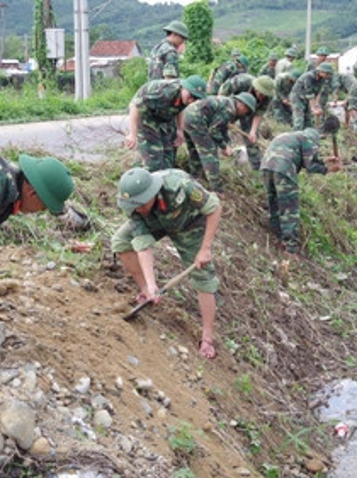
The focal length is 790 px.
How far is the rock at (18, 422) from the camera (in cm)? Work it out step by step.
Edge pixels: (21, 401), (21, 448)
Real span: about 21.2 cm
Span in the image = 448 - 401 = 47 px
Depth = focal length * real span / span in the image = 790 * 21.2 / 47 = 356.3 cm
